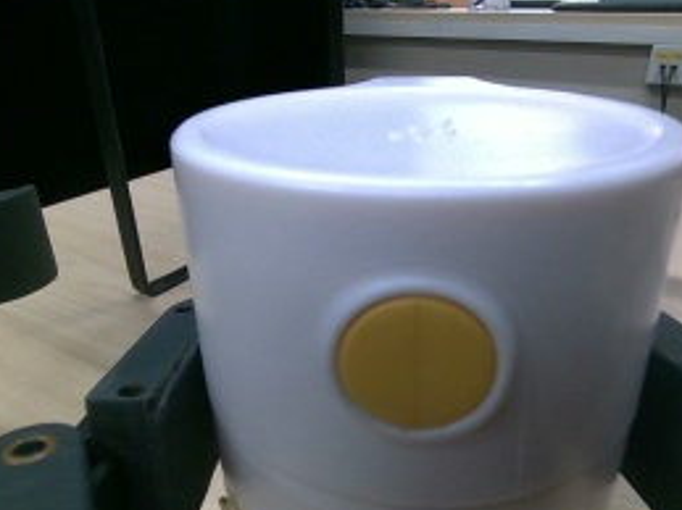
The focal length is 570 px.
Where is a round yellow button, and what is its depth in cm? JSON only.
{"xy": [417, 364], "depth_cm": 5.6}
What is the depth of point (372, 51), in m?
1.647
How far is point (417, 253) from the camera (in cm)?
5.2
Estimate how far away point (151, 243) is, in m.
0.376
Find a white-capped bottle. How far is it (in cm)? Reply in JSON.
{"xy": [422, 308], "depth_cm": 5.4}
